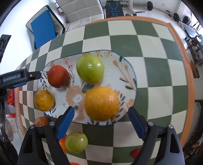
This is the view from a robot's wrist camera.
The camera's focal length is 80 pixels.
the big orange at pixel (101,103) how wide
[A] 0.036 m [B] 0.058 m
B
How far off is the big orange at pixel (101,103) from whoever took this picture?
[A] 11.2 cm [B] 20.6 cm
A
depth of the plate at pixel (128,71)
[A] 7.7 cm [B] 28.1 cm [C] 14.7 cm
C
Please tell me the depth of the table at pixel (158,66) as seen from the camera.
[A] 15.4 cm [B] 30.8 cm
A
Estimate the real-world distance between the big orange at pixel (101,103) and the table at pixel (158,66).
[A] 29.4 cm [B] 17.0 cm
B
